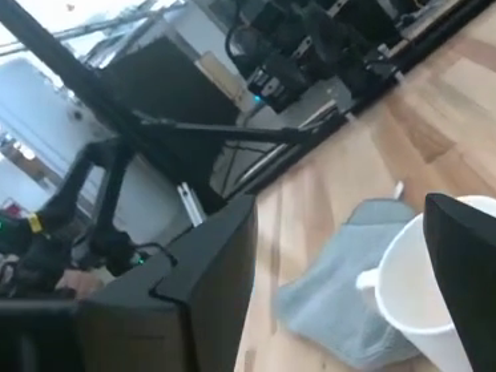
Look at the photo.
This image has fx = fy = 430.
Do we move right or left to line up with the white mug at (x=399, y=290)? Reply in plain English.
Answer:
To reach the white mug at (x=399, y=290), the hand has to go right.
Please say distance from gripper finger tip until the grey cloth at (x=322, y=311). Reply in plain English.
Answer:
From the end effector fingertips to the grey cloth at (x=322, y=311) it is 30.2 centimeters.
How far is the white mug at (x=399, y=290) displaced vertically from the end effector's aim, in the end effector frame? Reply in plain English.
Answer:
The TCP, moving up or down in the tool frame to center on the white mug at (x=399, y=290), needs to go 11.3 centimeters down.
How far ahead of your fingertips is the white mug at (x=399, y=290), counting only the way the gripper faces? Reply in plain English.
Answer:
Along the tool axis, the white mug at (x=399, y=290) sits beyond the tool tip by 10.4 centimeters.
